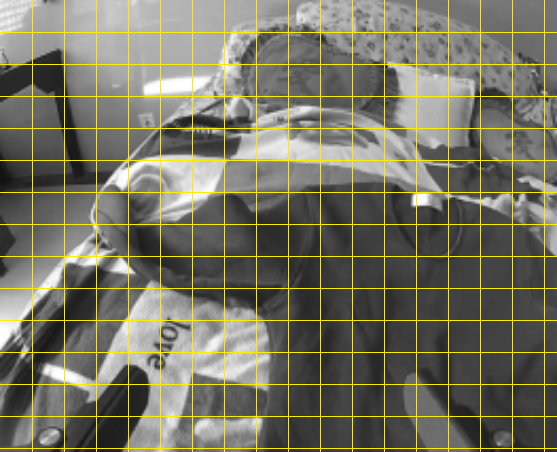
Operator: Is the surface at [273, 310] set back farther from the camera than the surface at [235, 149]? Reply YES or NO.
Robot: NO
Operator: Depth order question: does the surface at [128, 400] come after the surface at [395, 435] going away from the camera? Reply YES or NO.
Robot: NO
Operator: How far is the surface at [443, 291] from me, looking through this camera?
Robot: The camera is 32.6 cm from the surface at [443, 291].
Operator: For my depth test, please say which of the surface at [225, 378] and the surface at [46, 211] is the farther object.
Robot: The surface at [46, 211], I'd say.
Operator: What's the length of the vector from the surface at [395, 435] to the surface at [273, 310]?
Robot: I get 15.9 cm.
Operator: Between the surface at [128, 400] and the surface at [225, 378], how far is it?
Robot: About 18.1 cm, straight-line.
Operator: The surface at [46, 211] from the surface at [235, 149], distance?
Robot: I'd say 143.0 cm.
